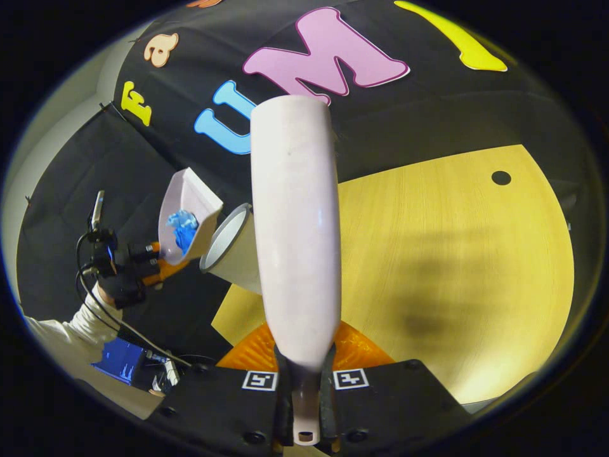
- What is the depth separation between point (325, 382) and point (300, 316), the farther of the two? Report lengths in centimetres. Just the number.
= 2.6
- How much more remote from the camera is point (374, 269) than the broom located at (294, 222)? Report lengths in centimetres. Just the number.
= 38.9
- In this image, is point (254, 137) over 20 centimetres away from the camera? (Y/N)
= N
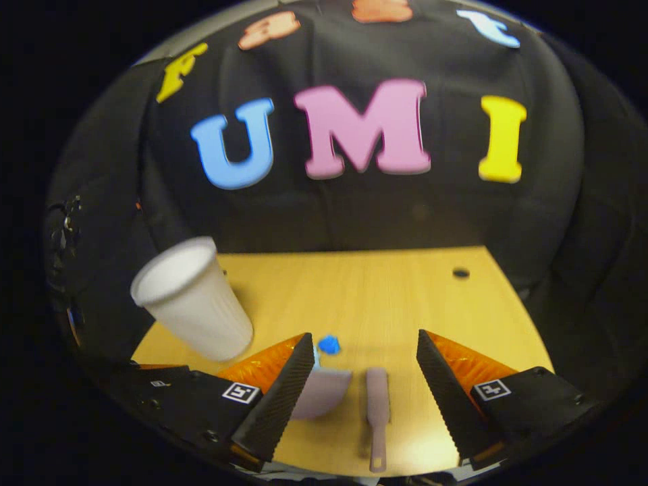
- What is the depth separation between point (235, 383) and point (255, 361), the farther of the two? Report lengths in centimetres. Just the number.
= 2.7
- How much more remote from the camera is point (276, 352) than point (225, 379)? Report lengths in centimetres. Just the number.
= 3.7
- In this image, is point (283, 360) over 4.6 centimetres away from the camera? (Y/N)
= Y
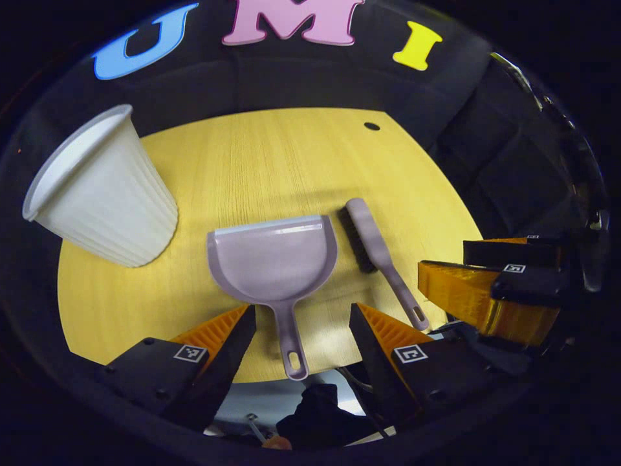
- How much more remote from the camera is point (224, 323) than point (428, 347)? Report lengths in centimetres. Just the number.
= 3.7
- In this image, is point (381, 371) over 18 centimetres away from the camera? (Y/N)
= N
